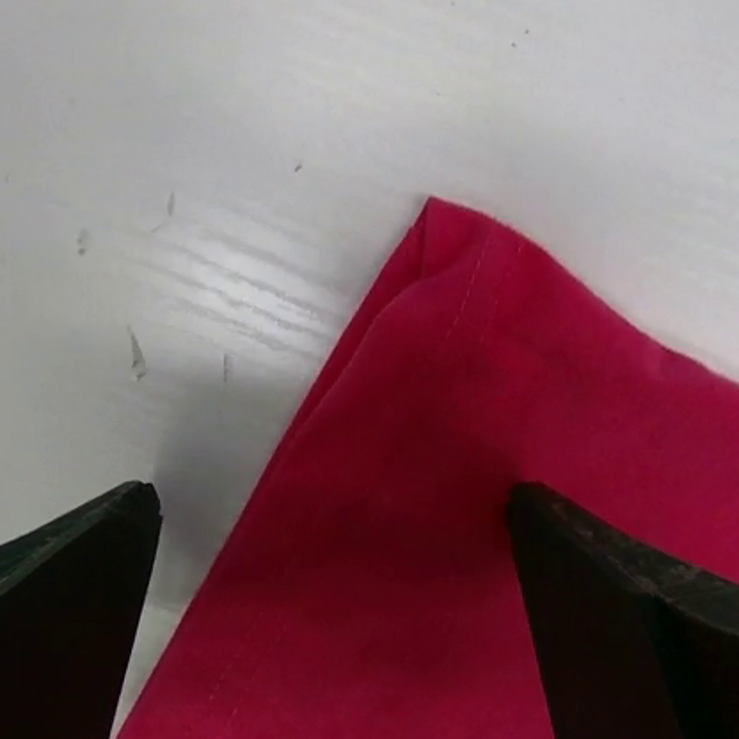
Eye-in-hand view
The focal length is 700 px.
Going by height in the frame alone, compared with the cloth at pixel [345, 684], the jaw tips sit higher.
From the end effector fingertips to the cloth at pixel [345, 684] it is 48 mm.
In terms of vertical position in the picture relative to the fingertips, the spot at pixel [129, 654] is further down.
